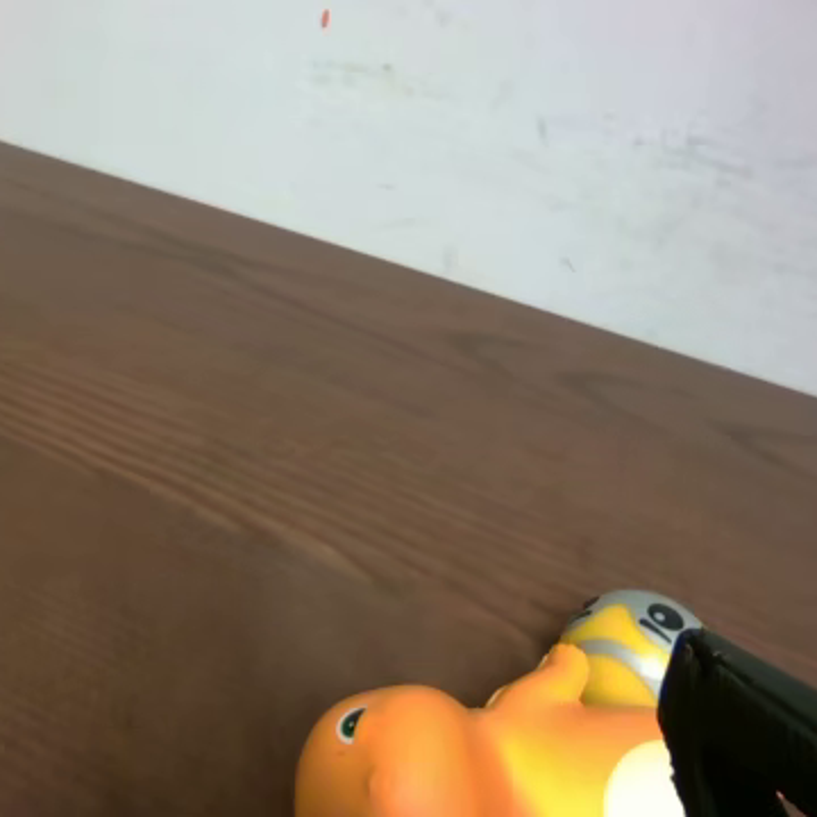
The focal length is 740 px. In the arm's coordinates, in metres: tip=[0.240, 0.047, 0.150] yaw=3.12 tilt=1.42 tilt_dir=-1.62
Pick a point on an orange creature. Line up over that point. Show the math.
Orange creature: at (538, 756)
Spot straight below the gripper: below the image
Offset right in the image ≈ 0.092 m
Offset up in the image ≈ 0.056 m
Image right, in the arm's axes = (cos(yaw), sin(yaw)) = (cos(3.12), sin(3.12)) = (-1.000, 0.022)
Image up, in the arm's axes = (-sin(yaw), cos(yaw)) = (-0.022, -1.000)
Move = offset right · image right + offset up · image up = 0.092 · (-1.000, 0.022) + 0.056 · (-0.022, -1.000) = (-0.093, -0.054) m
Target = tip + move = (0.240, 0.047) + (-0.093, -0.054) = (0.147, -0.007) m
Distance to move = √((-0.093)² + (-0.054)²) = 0.108 m
Lined up already (within 0.02 m)? 0.108 ≥ 0.02, so no
